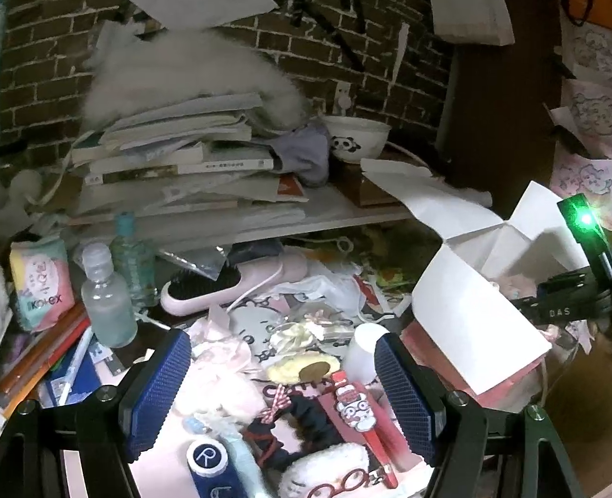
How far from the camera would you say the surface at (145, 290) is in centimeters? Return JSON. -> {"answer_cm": 30.4}
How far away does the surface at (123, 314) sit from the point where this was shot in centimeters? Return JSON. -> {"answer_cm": 23.7}
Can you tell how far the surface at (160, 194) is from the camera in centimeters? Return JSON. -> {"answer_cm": 32.0}
